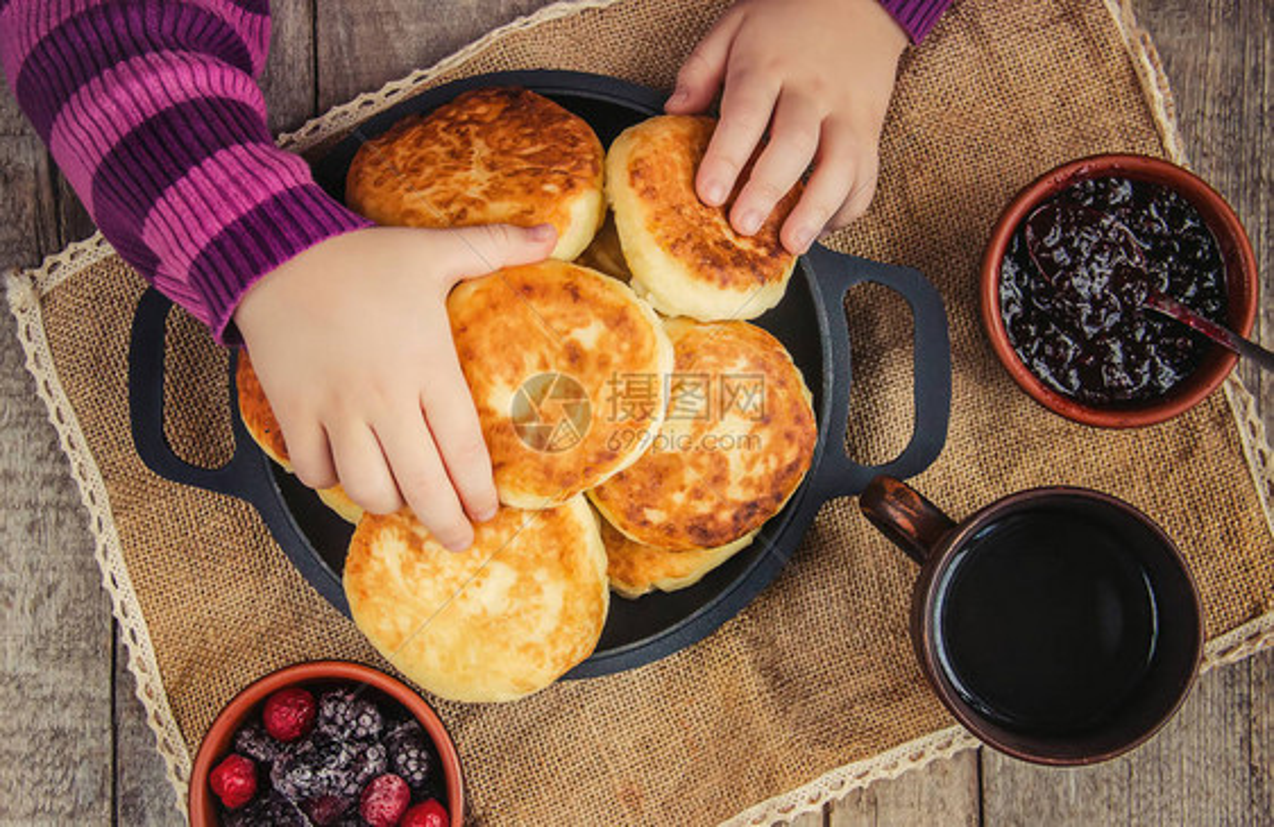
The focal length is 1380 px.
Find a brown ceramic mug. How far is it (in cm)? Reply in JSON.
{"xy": [1046, 617], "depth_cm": 45.0}
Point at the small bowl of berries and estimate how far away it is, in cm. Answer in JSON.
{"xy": [1114, 288], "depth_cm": 45.7}
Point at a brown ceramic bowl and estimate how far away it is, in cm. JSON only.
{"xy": [307, 678], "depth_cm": 46.4}
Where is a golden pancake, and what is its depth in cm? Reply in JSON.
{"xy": [481, 599], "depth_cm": 42.1}
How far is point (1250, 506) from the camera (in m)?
0.502
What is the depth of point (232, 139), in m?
0.431
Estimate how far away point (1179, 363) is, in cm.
46.2
